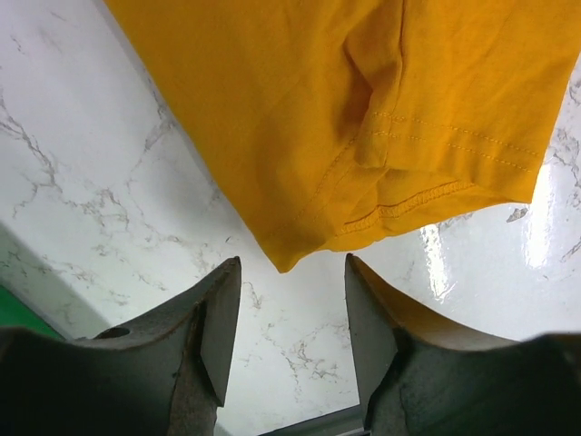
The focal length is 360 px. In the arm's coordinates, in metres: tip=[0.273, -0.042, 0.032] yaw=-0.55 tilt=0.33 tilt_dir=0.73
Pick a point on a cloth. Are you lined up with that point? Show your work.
Cloth: at (351, 123)
Where the gripper would land: (289, 249)
Gap right in the image ≈ 0.023 m
Gap up in the image ≈ 0.055 m
Image right, in the arm's axes = (cos(yaw), sin(yaw)) = (cos(-0.55), sin(-0.55)) = (0.853, -0.523)
Image up, in the arm's axes = (-sin(yaw), cos(yaw)) = (0.523, 0.853)
Move = gap right × image right + gap up × image up = 0.023 × (0.853, -0.523) + 0.055 × (0.523, 0.853) = (0.048, 0.035) m
Goal = tip + move = (0.273, -0.042) + (0.048, 0.035) = (0.321, -0.007) m
Length of the move = √(0.048² + 0.035²) = 0.059 m
Lined up (within 0.02 m)? 0.059 ≥ 0.02, so no
